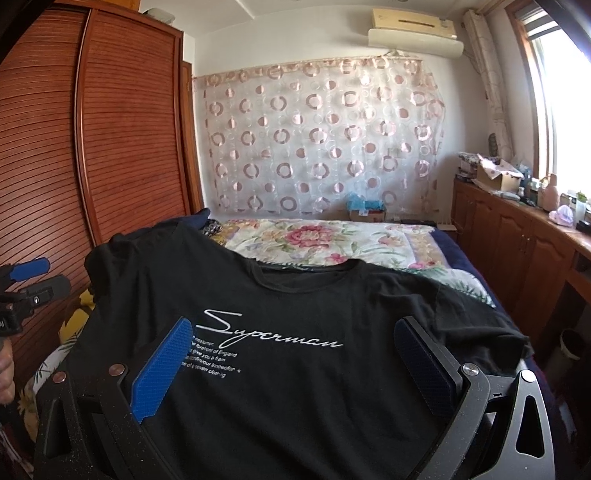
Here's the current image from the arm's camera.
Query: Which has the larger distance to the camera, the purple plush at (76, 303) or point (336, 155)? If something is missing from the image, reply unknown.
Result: unknown
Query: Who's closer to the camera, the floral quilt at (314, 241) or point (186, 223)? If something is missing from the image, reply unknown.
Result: point (186, 223)
